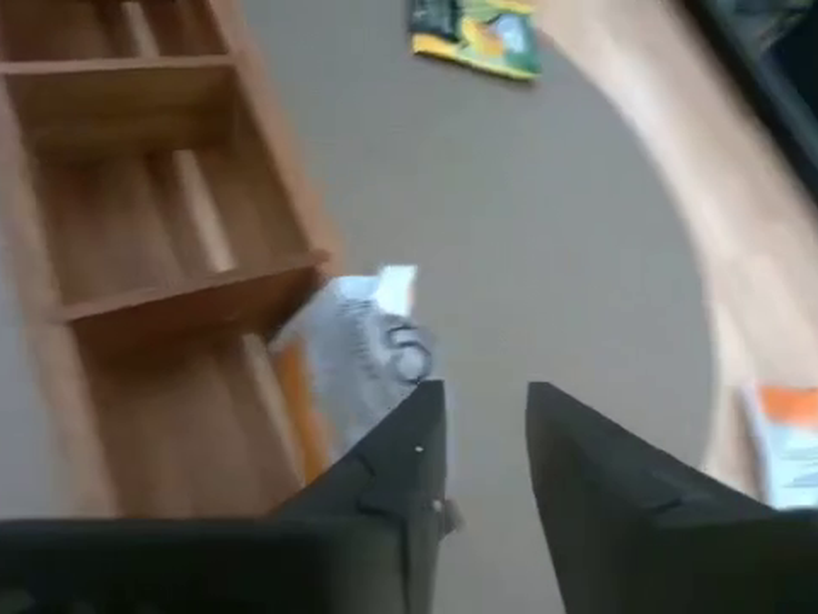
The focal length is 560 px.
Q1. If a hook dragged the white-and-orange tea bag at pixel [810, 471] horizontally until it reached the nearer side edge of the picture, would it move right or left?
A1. right

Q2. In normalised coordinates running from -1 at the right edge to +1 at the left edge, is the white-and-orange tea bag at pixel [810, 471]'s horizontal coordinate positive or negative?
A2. negative

